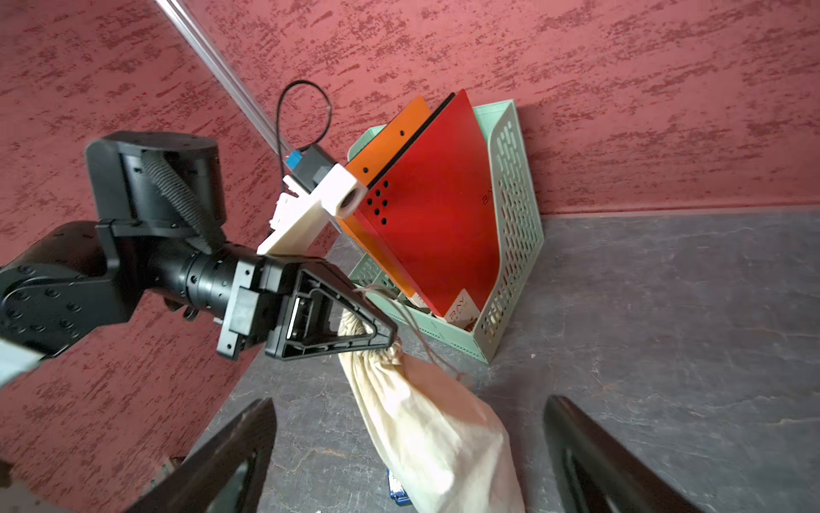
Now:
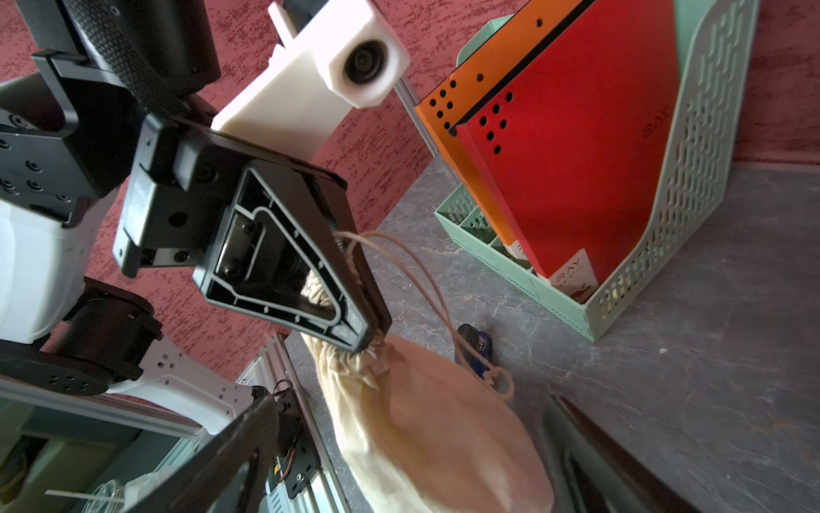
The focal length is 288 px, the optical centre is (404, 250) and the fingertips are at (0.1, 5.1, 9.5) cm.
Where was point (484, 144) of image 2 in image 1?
[373, 219]
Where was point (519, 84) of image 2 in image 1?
[392, 174]
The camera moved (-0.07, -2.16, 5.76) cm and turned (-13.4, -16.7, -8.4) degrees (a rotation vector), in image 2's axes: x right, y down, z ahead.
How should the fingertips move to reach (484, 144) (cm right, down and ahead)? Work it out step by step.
In image 1: (373, 219)
Lens distortion: small
Without the rotation = (373, 219) rotated by (13.4, 16.7, 8.4) degrees = (469, 148)
Disparity in x = 469 - 484 = -15 px
Pixels from centre = 469 - 404 = 65 px
Depth = (focal length * move right - pixels from centre * move ahead) / disparity = (288 * (-0.07) - 65 * 5.76) / (-15) = (-20.16 - 374.4) / (-15) = -394.56 / (-15) = 26.3 cm
Right of the camera ≈ 7.3 cm
Down from the camera ≈ -9.0 cm
From the fingertips = (right, down, depth) - fingertips = (7.3, -9.0, 26.3) - (0.1, 5.1, 9.5) = (7.2, -14.1, 16.8) cm
Would closing now pinch that exact spot? no
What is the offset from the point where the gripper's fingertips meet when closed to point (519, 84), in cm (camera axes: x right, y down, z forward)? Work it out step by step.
In image 1: (392, 174)
Lens distortion: small, but non-square pixels can throw off triangulation
Depth by eye ≈ 25.4 cm
Right of the camera ≈ 10.2 cm
Down from the camera ≈ -13.7 cm
From the fingertips = (right, down, depth) - fingertips = (10.2, -13.7, 25.4) - (0.1, 5.1, 9.5) = (10.1, -18.8, 15.9) cm
Would closing now pinch that exact spot? no
